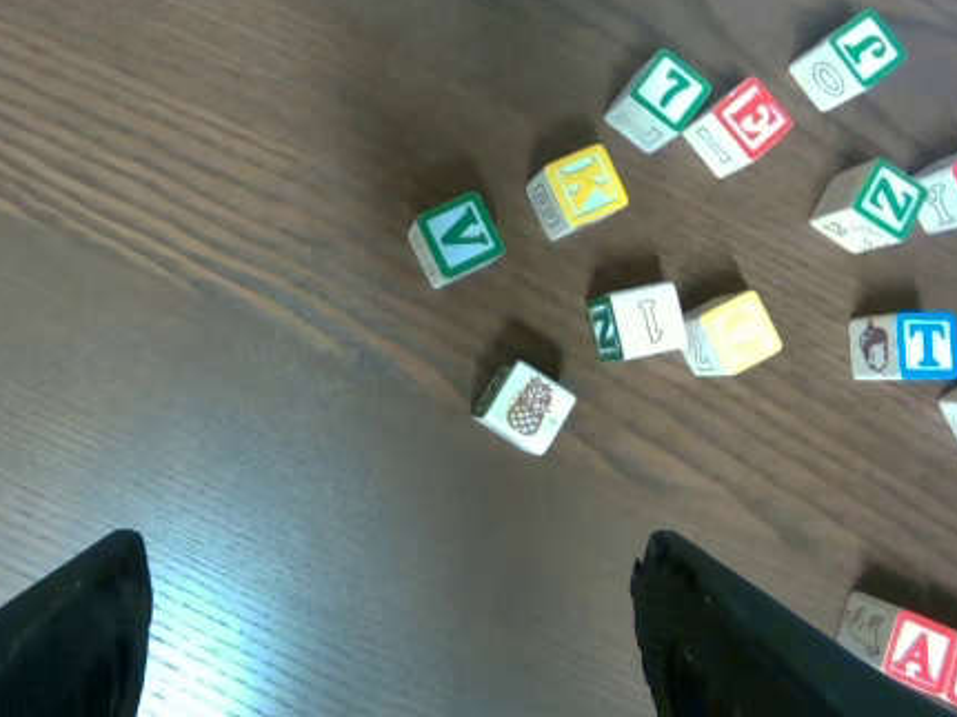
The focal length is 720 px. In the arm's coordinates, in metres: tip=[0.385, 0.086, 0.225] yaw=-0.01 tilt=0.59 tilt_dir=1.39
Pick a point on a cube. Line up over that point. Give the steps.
Cube: pixel (522, 409)
Going straight down, the gripper lands at: (326, 455)
Error right in the image ~ 0.081 m
Error up in the image ~ 0.022 m
Image right, in the arm's axes = (cos(yaw), sin(yaw)) = (cos(-0.01), sin(-0.01)) = (1.000, -0.010)
Image up, in the arm's axes = (-sin(yaw), cos(yaw)) = (0.010, 1.000)
Move = error right * image right + error up * image up = 0.081 * (1.000, -0.010) + 0.022 * (0.010, 1.000) = (0.081, 0.021) m
Goal = tip + move = (0.385, 0.086) + (0.081, 0.021) = (0.466, 0.107) m
Length of the move = sqrt(0.081**2 + 0.021**2) = 0.084 m
Already lined up (within 0.02 m)? 0.084 >= 0.02, so no
